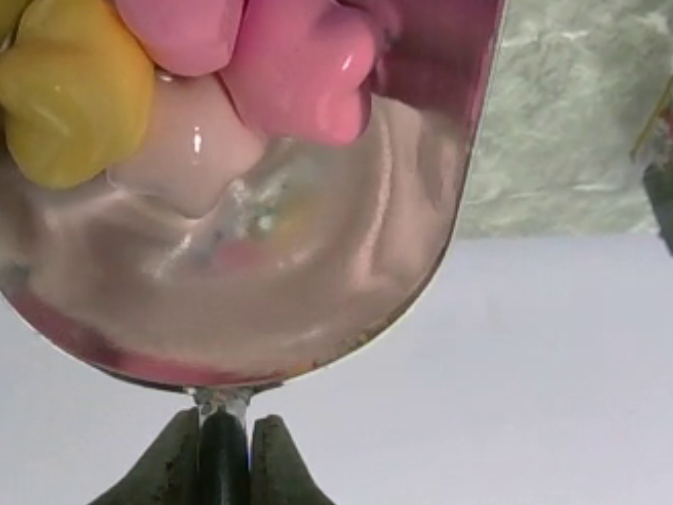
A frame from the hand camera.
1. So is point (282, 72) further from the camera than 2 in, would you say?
Yes.
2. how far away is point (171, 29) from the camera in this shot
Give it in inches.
I'd estimate 3.4 in.
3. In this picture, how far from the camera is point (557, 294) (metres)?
0.549 m from the camera.
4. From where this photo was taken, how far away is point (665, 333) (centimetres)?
The camera is 57.4 cm from point (665, 333).
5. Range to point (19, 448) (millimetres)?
Its depth is about 374 mm.
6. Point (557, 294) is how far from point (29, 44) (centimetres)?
Just about 50.0 cm.
